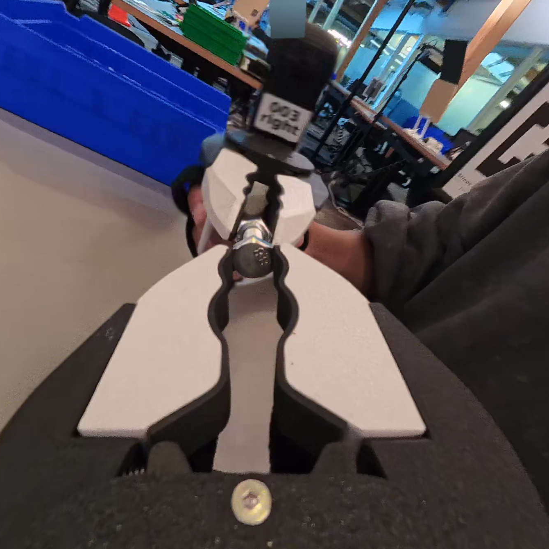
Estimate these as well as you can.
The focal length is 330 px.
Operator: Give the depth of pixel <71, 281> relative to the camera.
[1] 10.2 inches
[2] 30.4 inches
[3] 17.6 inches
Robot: [1] 10.2 inches
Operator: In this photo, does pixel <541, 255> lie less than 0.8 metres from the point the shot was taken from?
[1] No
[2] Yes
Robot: [2] Yes
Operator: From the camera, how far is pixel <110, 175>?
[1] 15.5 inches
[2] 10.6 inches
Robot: [1] 15.5 inches
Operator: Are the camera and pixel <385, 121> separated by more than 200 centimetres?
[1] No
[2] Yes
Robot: [2] Yes
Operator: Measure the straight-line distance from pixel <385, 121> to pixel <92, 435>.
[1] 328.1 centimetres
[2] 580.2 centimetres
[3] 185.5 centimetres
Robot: [1] 328.1 centimetres
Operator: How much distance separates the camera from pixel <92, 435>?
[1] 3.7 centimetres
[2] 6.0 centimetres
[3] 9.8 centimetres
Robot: [2] 6.0 centimetres
